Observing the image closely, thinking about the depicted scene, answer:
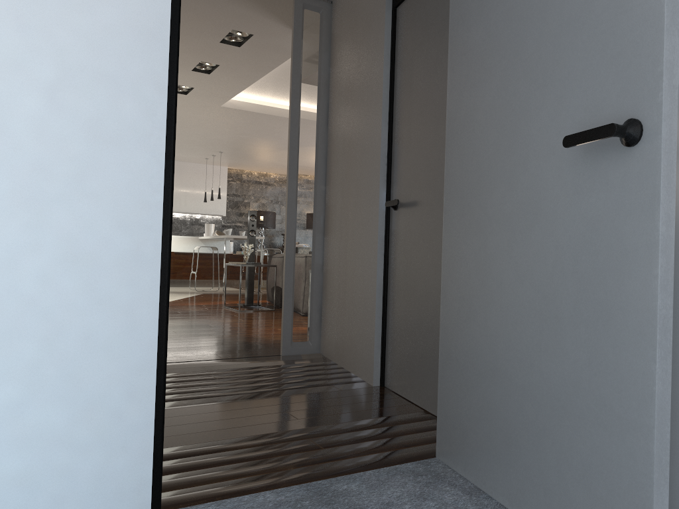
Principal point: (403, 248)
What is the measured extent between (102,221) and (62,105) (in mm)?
278

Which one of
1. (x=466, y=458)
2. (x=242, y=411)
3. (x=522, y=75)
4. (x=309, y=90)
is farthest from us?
(x=309, y=90)

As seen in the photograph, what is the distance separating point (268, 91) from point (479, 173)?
590 centimetres

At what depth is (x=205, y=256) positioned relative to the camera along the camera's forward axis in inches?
457

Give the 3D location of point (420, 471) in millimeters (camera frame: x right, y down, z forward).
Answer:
(52, 716, 1873)

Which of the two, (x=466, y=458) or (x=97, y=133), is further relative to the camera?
(x=466, y=458)

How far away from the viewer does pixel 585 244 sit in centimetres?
136

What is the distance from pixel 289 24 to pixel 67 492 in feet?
13.1

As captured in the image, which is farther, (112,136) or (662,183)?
(112,136)

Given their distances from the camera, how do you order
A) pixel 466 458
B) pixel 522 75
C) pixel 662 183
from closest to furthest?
pixel 662 183 < pixel 522 75 < pixel 466 458

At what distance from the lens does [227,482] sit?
1.73 metres

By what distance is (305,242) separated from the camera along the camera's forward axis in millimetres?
4071

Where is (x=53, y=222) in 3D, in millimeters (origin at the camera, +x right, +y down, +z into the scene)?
(-803, -60, 1338)

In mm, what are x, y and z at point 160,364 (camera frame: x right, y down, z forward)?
(-622, 297, 1493)

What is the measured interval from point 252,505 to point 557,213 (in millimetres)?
1122

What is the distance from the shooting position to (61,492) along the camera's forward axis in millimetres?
1348

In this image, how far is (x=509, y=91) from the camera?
1.67m

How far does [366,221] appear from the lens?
3.30 meters

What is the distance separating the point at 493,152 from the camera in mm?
1741

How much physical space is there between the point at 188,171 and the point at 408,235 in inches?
394

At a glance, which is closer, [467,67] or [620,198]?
[620,198]

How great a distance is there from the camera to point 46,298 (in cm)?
133

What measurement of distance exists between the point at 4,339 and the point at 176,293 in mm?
8861
